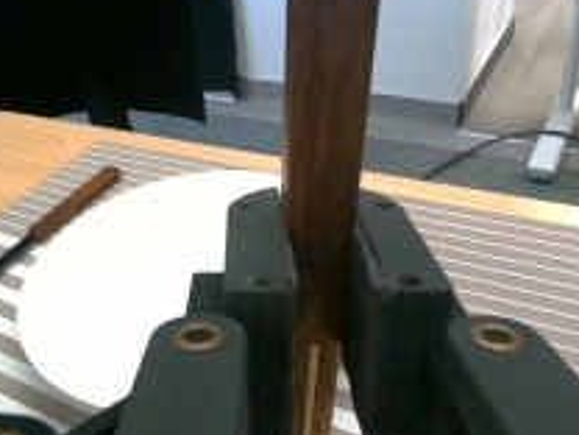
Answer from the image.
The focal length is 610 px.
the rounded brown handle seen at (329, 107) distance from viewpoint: 8.0 cm
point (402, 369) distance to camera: 7.8 cm
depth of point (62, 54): 162.4 cm
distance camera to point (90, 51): 160.9 cm
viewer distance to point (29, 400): 33.3 cm
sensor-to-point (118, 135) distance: 59.9 cm
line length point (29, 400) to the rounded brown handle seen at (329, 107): 31.7 cm
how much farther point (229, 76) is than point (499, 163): 44.0 cm
